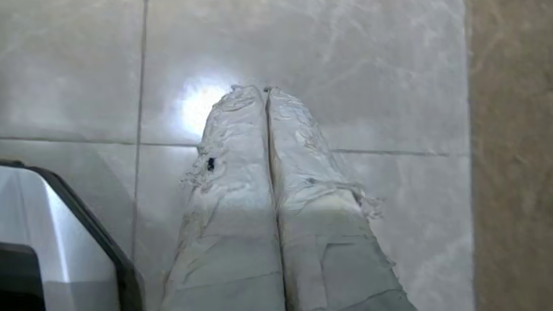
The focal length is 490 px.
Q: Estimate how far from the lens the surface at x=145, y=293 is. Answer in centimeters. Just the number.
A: 78.1
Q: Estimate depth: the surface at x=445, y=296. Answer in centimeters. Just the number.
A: 84.6
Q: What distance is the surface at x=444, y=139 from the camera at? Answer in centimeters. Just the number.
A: 86.3
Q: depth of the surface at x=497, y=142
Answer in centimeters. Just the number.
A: 79.8
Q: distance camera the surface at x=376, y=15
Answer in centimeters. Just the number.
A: 86.5
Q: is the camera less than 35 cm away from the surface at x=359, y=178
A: no
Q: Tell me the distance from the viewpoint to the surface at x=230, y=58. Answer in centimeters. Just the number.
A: 82.0
